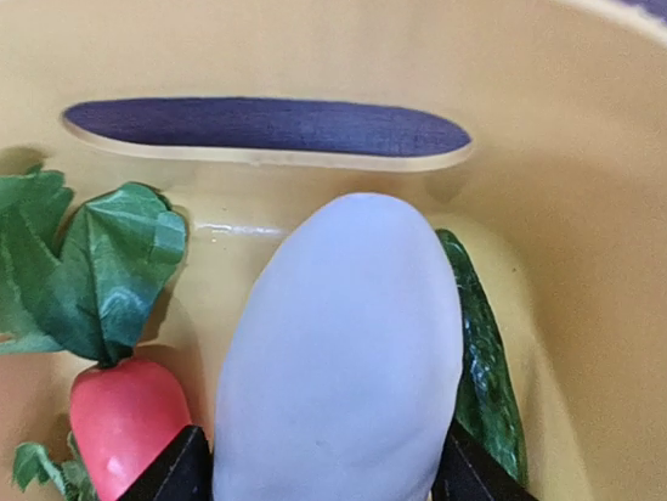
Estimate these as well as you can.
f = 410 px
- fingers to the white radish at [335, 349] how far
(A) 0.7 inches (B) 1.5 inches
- B
